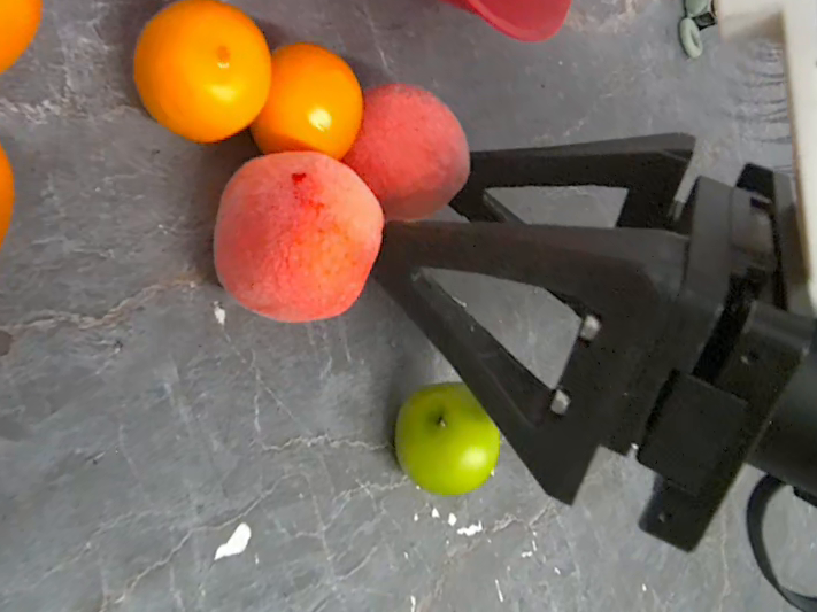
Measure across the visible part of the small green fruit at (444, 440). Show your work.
Real size: about 3.2 cm
Opposite edges: (412, 395), (478, 488)
Apparent size = sqrt((478 - 412)^2 + (488 - 395)^2) = 114 px
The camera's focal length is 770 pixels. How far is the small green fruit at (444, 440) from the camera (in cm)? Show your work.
Distance from the camera = focal length * real size / apparent size = 770 * 3.2 / 114 = 21.6 cm
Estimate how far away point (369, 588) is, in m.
0.22
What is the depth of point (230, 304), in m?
0.20
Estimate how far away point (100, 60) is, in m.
0.19
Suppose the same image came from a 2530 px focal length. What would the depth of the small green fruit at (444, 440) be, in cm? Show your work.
Distance from the camera = focal length * real size / apparent size = 2530 * 3.2 / 114 = 71.0 cm
